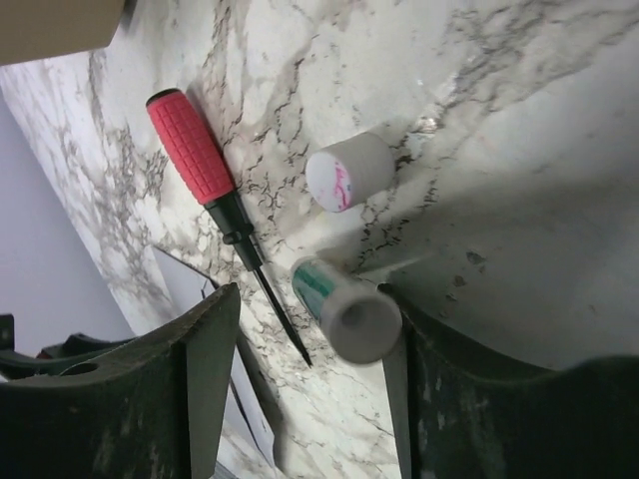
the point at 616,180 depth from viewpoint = 82mm.
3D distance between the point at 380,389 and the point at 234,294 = 87mm.
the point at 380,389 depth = 183mm.
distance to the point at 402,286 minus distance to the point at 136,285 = -363mm.
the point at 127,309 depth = 655mm.
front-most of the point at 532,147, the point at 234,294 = The point at 532,147.
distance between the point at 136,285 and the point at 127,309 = 181mm.
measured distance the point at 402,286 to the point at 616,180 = 76mm.
